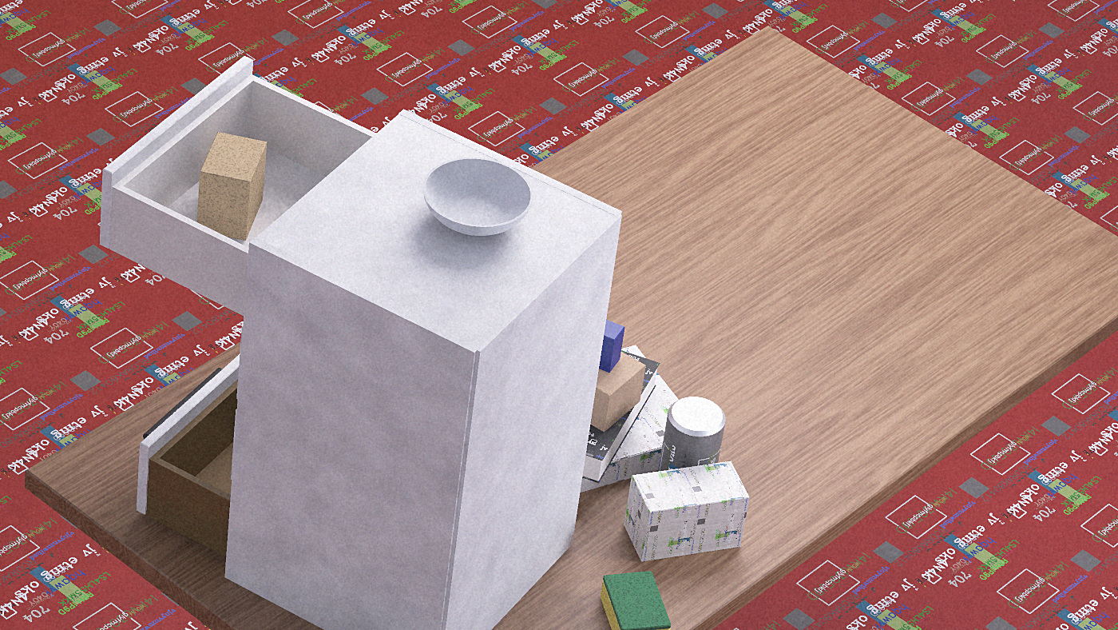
The bowl @ <477, 195> — depth? Use metres. Just the number.
=> 4.09
Would you say the sponge @ <633, 602> lies more than 10 metres from where the camera is? (Y/N)
=> N
How far back from the lens is the box @ <231, 185>? Use metres. Just the number.
=> 4.14
Is the spot at pixel <180, 499> more than 7 metres from where the picture was taken? (Y/N)
=> N
How far is the spot at pixel <700, 185> from me, looking through this camera? Use metres. Just the number.
=> 4.93
Looking at this photo, what's the depth of the spot at pixel <201, 231>? Use metres. Just the number.
=> 4.06
